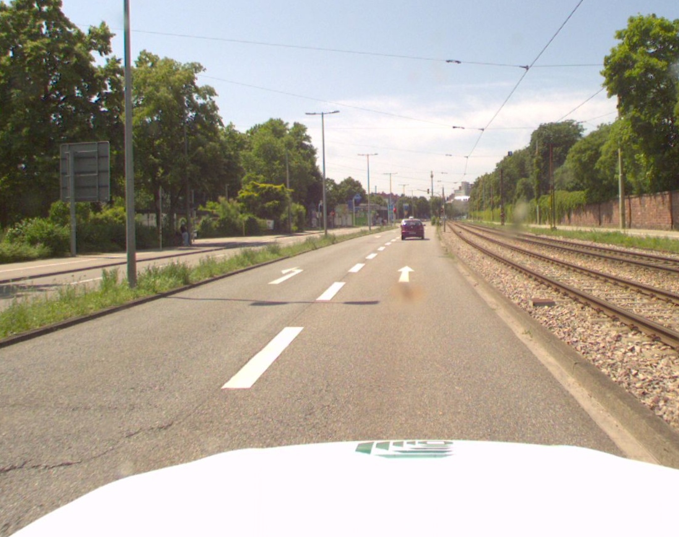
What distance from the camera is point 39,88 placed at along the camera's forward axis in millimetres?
38836

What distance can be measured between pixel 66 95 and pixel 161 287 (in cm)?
3375

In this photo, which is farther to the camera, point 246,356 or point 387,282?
point 387,282

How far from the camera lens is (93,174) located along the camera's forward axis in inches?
1226

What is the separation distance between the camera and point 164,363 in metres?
6.46

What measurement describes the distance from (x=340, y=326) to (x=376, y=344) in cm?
135

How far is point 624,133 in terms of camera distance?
1324 inches

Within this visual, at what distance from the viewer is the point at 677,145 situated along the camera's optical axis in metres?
34.5

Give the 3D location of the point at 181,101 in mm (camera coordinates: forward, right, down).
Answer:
(46440, -11958, -12715)

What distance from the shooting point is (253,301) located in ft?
36.8

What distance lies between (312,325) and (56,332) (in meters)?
3.35

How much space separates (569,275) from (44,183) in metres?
34.0

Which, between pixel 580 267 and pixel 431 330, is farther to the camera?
pixel 580 267

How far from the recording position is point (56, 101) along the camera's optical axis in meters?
42.2

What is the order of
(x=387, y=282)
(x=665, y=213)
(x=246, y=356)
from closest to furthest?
(x=246, y=356)
(x=387, y=282)
(x=665, y=213)

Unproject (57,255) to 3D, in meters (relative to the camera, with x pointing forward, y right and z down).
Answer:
(31.88, -14.01, -0.77)

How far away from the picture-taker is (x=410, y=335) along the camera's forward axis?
7.46 m

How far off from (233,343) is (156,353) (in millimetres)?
872

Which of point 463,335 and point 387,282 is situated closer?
point 463,335

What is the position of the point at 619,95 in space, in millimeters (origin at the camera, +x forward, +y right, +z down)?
(33869, 16901, -10244)

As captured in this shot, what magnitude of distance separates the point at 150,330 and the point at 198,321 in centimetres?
80

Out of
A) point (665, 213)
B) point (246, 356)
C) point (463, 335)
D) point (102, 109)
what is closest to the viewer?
point (246, 356)

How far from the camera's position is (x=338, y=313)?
9529 mm
